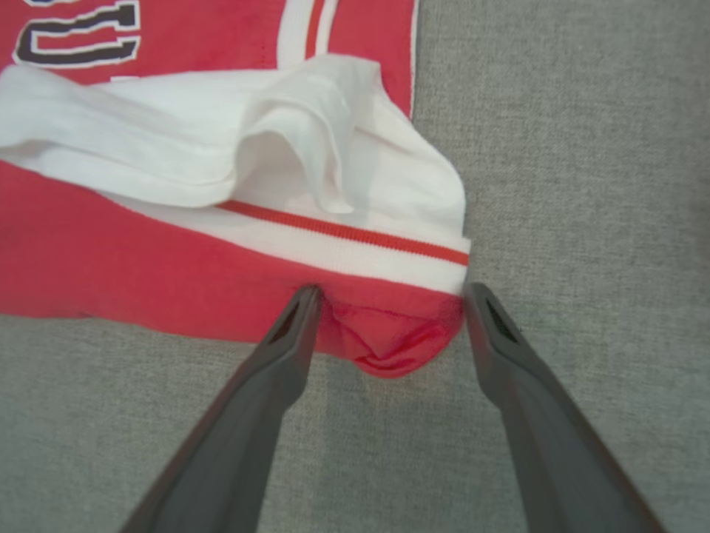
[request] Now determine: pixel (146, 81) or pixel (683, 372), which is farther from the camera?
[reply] That's pixel (146, 81).
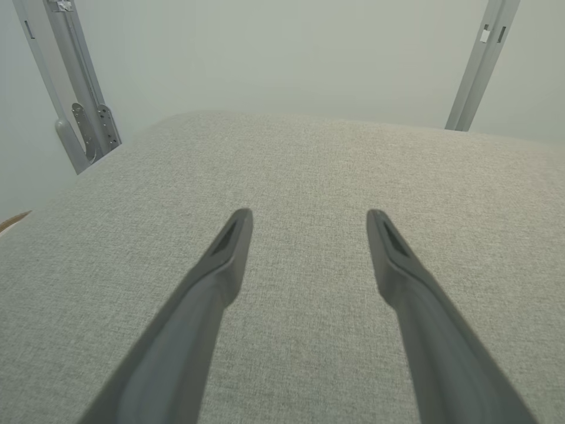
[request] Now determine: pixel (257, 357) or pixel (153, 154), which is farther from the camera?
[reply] That's pixel (153, 154).
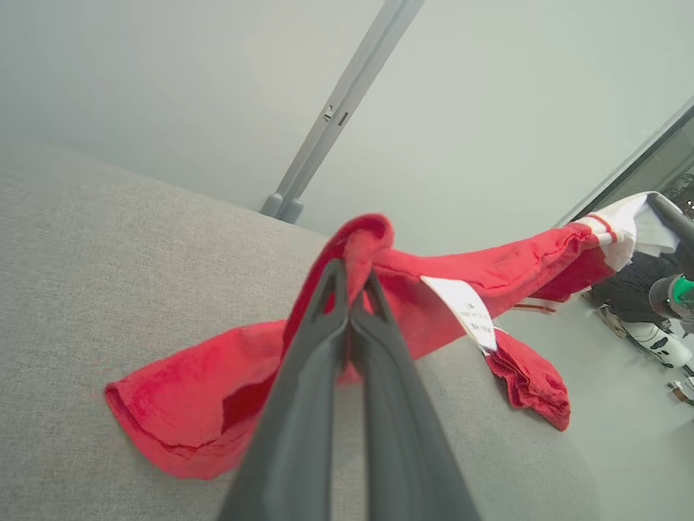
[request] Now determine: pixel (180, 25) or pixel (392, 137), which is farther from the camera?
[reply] That's pixel (392, 137).
